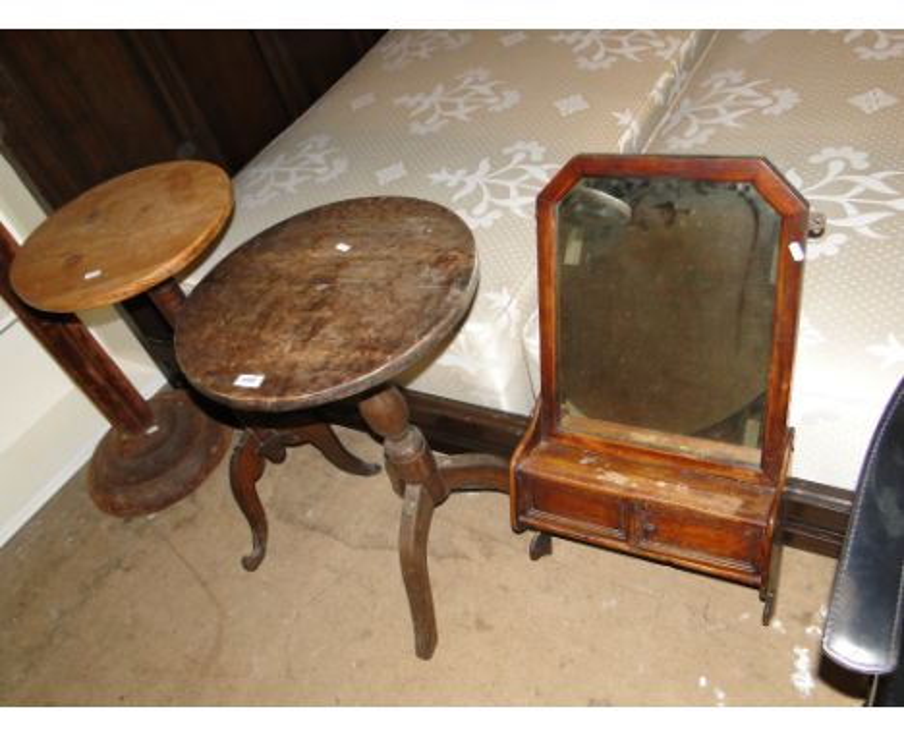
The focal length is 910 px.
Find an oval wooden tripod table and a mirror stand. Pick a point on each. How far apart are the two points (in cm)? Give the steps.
Oval wooden tripod table: pixel (342, 348), depth ≈ 119.0 cm
Mirror stand: pixel (663, 364), depth ≈ 126.7 cm
Offset across the image ≈ 43.9 cm
Depth offset = 126.7 - 119.0 = 7.7 cm
Straight-line distance = √(offset across the image² + depth offset²) = √(43.9² + 7.7²) = 44.6 cm
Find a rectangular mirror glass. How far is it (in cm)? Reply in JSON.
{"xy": [665, 312], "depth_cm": 123.3}
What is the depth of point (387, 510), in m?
1.76
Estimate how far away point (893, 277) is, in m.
1.31
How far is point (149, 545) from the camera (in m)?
1.83
